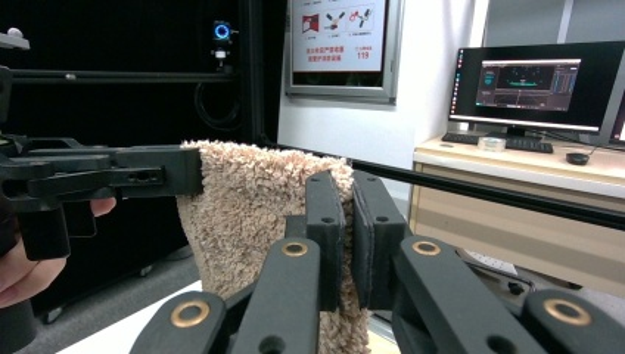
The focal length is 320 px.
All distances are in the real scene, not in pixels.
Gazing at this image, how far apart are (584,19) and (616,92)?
1.417 ft

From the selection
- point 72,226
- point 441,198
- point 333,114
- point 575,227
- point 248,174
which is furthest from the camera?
point 333,114

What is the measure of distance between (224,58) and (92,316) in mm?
1296

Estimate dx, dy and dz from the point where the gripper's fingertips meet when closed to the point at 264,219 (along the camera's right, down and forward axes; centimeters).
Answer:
(-3.2, 1.4, 4.6)

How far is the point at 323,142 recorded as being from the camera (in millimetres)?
1667

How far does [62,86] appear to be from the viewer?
42.68 inches

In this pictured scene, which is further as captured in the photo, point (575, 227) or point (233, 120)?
point (233, 120)

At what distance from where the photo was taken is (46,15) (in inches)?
39.59

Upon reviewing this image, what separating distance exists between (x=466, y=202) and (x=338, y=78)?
2.609ft

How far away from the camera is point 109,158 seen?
15.3 cm

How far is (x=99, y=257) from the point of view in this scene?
1461 millimetres

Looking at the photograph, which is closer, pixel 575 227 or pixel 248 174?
pixel 248 174

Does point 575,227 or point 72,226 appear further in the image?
point 575,227

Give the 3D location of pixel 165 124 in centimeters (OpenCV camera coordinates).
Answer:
(-63.6, -22.6, 139.1)

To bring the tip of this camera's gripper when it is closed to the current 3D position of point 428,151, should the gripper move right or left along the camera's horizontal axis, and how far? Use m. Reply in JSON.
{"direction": "right", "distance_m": 0.485}

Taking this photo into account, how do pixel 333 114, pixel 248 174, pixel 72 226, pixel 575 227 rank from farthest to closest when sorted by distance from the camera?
1. pixel 333 114
2. pixel 575 227
3. pixel 72 226
4. pixel 248 174

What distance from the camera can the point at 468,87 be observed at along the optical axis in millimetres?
1578

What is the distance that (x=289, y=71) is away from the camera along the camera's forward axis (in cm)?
168.4

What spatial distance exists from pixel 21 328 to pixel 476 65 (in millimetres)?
1771

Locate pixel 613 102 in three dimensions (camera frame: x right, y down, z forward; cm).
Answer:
(119.5, -29.3, 126.0)

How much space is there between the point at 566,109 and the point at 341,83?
97.3cm

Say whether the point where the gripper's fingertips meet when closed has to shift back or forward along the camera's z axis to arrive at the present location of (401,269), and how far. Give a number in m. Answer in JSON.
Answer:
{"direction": "back", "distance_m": 0.043}

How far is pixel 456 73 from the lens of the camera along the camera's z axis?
1.596m

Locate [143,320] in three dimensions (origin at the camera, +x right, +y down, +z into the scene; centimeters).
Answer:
(-29.3, 25.1, 55.4)

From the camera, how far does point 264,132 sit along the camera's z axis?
1584 millimetres

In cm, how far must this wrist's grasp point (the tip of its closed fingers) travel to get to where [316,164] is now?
2.6

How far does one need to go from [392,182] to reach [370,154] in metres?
0.166
